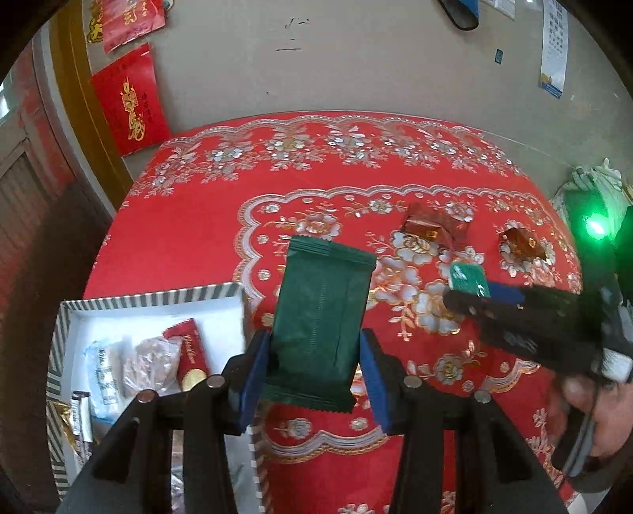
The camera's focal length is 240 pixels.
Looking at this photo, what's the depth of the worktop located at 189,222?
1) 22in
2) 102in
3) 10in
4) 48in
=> 3) 10in
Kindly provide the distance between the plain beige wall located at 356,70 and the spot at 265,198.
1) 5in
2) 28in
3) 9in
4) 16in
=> 4) 16in
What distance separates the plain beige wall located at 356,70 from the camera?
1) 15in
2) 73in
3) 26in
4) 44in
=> 1) 15in
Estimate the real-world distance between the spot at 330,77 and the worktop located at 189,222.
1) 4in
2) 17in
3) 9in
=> 2) 17in
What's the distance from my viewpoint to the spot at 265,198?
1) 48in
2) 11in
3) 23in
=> 2) 11in
